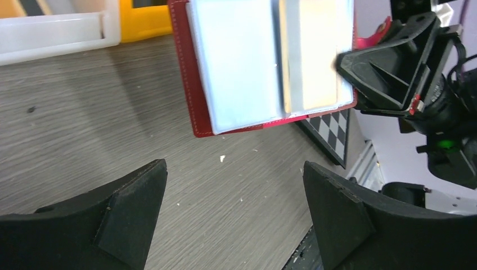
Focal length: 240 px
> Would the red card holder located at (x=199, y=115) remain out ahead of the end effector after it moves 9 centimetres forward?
no
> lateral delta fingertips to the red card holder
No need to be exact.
3 centimetres to the left to line up with the red card holder.
